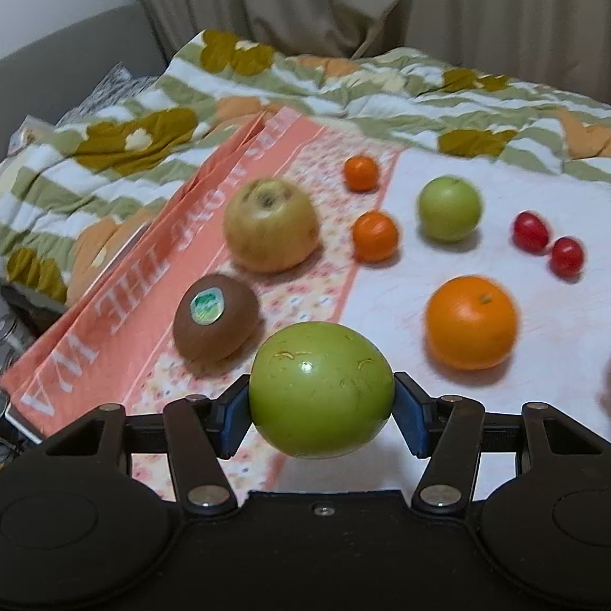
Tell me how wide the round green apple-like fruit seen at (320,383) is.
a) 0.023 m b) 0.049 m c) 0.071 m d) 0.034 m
b
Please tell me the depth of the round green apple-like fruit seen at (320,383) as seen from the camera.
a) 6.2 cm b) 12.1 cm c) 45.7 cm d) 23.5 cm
b
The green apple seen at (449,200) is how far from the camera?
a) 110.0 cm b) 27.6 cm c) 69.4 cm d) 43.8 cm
b
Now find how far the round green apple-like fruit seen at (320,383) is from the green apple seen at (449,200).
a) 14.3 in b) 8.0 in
b
